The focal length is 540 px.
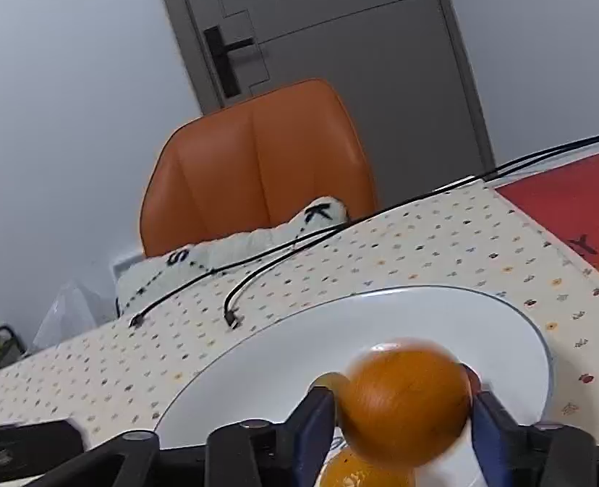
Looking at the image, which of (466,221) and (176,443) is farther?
(466,221)

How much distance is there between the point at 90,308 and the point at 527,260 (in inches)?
61.45

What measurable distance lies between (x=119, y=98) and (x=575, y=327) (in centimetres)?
168.5

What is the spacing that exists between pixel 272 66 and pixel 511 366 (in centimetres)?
158.7

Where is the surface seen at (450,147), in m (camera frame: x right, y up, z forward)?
(0.511, 0.336, 1.795)

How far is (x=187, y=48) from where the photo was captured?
1640mm

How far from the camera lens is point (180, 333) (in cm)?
49.3

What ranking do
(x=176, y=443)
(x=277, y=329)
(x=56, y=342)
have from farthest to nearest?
1. (x=56, y=342)
2. (x=277, y=329)
3. (x=176, y=443)

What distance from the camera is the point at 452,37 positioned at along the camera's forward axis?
167.8 cm

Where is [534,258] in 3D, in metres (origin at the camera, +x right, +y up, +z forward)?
(0.170, -0.010, 0.366)

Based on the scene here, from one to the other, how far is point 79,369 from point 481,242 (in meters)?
0.406

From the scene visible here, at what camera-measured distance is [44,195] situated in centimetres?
175.3

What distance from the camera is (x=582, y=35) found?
0.978 metres

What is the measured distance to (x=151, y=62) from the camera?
1.659 metres

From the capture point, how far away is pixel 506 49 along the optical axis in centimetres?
138.3

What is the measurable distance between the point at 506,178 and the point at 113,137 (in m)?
1.464

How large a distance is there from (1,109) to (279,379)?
1788mm

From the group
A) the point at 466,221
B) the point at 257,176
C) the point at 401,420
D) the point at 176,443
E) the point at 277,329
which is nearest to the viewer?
the point at 401,420

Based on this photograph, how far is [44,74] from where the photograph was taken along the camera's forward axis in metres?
1.637

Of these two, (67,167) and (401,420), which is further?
(67,167)

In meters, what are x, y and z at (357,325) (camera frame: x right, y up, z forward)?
(0.035, -0.050, 0.326)

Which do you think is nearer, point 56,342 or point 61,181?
point 56,342

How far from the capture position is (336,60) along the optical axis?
1.687m
